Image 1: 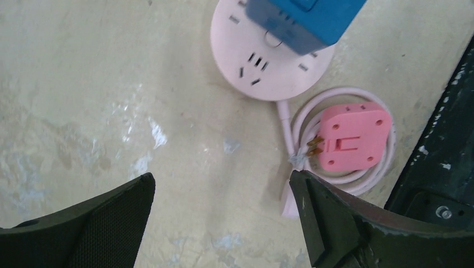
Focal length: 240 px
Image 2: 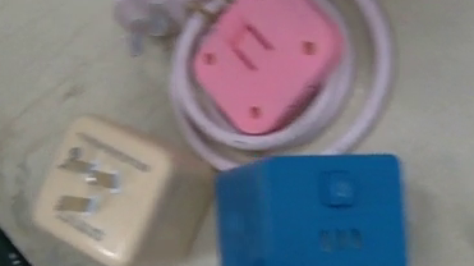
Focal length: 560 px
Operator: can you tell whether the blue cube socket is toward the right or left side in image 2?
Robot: right
